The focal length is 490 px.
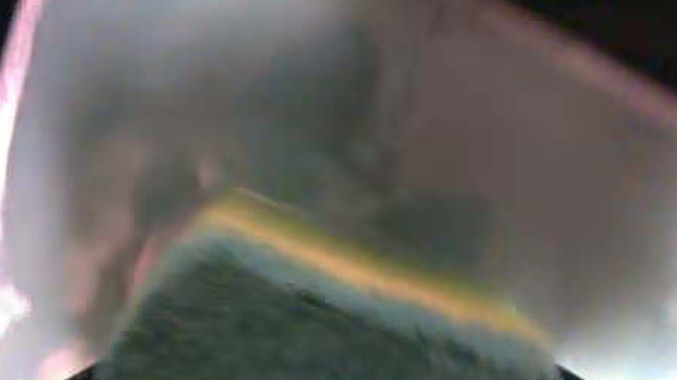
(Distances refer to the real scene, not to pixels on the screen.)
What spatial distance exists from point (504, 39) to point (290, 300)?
60 mm

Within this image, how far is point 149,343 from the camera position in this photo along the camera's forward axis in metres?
0.075

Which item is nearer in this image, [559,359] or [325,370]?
[325,370]

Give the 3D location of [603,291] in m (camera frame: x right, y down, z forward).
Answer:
(0.055, 0.021, 0.101)

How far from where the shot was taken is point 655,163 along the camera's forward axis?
9.6cm

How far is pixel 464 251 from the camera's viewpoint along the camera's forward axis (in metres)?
0.097

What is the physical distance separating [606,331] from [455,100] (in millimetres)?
60

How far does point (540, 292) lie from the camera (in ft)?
0.327

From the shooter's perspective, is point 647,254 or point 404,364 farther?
point 647,254

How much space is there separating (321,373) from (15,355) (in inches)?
2.49

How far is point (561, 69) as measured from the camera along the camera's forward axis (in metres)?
0.091

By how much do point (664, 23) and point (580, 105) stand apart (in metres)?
0.021

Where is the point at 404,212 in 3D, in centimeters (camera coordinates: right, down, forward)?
(1.3, 0.4, 9.4)

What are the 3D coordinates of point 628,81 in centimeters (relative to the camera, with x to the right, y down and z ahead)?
(5.4, -2.0, 9.2)

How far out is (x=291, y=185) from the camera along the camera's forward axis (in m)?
0.091

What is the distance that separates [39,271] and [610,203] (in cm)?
11.2

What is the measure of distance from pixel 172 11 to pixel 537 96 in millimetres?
67

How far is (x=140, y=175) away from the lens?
3.45 inches

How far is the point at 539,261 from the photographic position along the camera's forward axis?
98 mm

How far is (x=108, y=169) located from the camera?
0.285 ft
